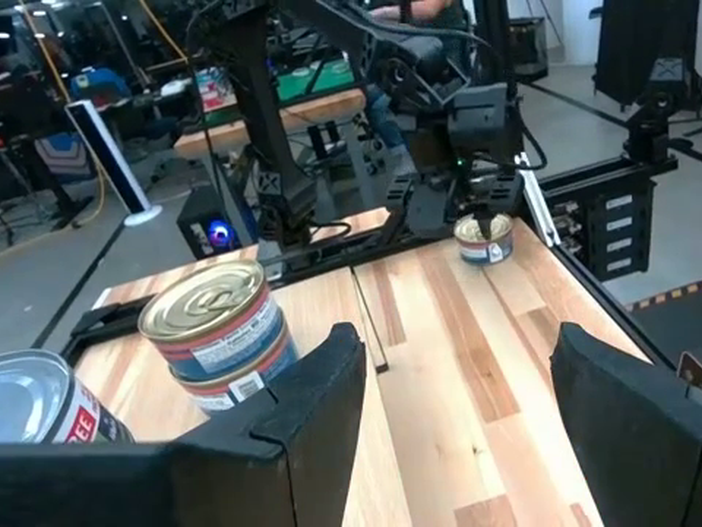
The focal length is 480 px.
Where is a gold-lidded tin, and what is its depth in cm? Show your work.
Pixel: (483, 251)
Edges: (458, 241), (512, 238)
Size in pixels = sqrt((512 - 458)^2 + (241 - 238)^2) = 54 px
Actual size ≈ 7.9 cm
Distance = focal length * actual size / size in pixels = 480 * 7.9 / 54 = 70.2 cm
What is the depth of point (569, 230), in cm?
81.4
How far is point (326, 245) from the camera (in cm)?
78.7
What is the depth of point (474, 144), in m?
0.489
